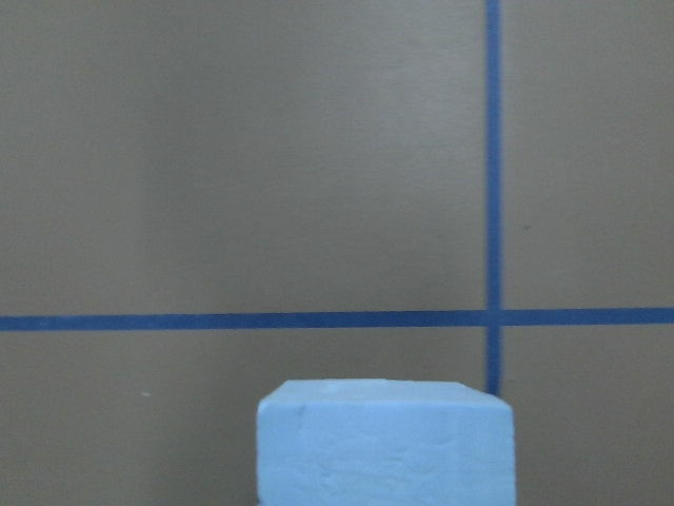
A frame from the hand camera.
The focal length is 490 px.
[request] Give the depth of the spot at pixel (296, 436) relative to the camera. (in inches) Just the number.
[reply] 4.5
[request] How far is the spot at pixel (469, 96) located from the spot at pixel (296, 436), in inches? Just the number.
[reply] 10.4
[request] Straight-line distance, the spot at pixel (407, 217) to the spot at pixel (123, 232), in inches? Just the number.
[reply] 7.2
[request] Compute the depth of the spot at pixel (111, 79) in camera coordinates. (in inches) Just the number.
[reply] 12.7
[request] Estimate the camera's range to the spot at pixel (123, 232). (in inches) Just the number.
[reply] 12.3
